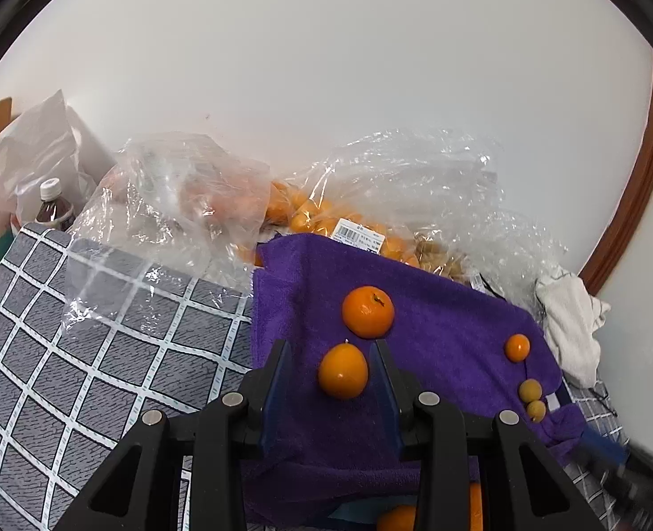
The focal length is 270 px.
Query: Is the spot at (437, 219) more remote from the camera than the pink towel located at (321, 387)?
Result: I can't find the pink towel in this picture.
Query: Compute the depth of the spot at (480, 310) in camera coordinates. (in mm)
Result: Around 291 mm.
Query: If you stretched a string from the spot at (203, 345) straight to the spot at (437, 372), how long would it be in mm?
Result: Approximately 191 mm.
